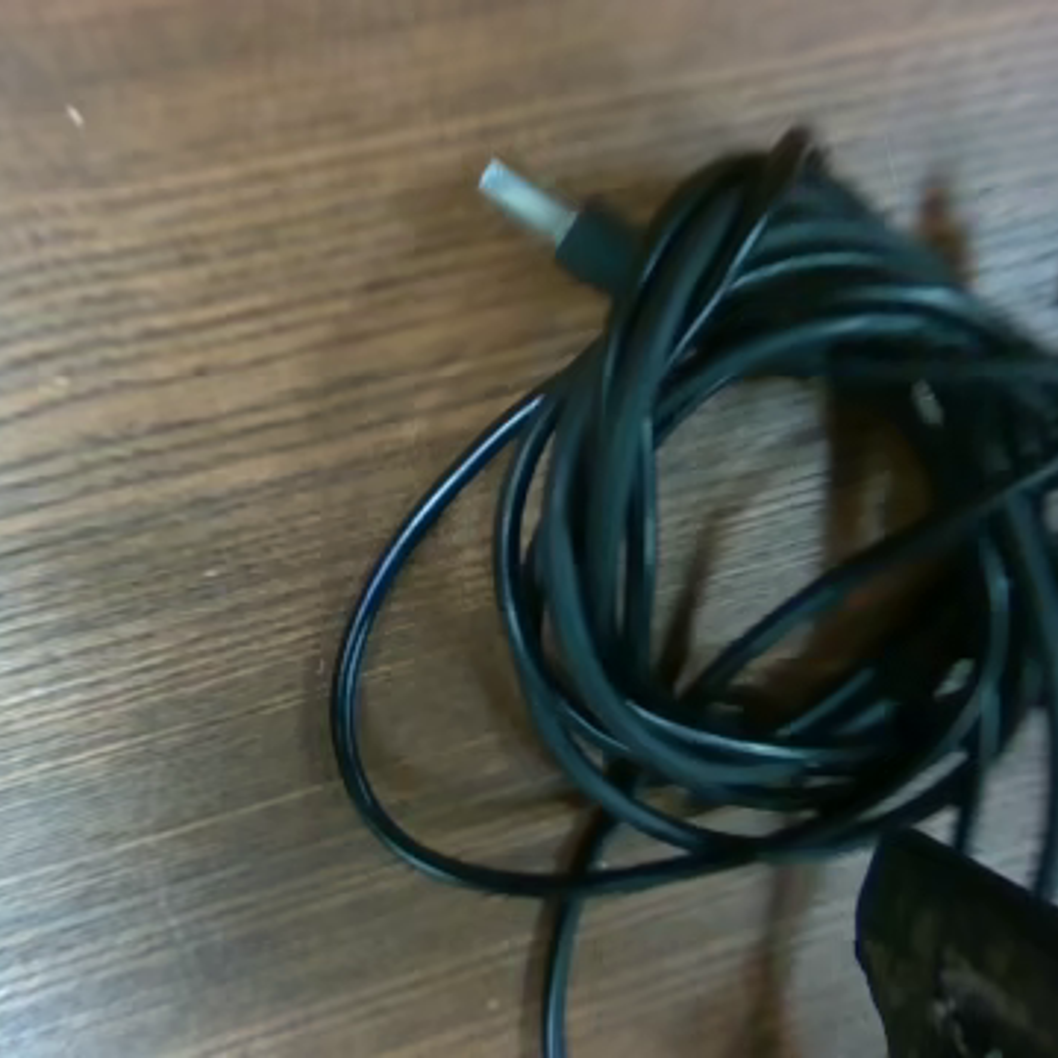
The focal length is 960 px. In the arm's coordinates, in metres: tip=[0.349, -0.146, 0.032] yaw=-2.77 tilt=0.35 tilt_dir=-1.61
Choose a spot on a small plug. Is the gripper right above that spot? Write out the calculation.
Small plug: at (586, 233)
Where the gripper would land: (367, 732)
Error right in the image ≈ 0.028 m
Error up in the image ≈ 0.069 m
Image right, in the arm's axes = (cos(yaw), sin(yaw)) = (cos(-2.77), sin(-2.77)) = (-0.932, -0.363)
Image up, in the arm's axes = (-sin(yaw), cos(yaw)) = (0.363, -0.932)
Move = error right × image right + error up × image up = 0.028 × (-0.932, -0.363) + 0.069 × (0.363, -0.932) = (-0.001, -0.074) m
New position = tip + move = (0.349, -0.146) + (-0.001, -0.074) = (0.348, -0.220) m
Length of the move = √((-0.001)² + (-0.074)²) = 0.074 m
Lined up (within 0.02 m)? 0.074 ≥ 0.02, so no
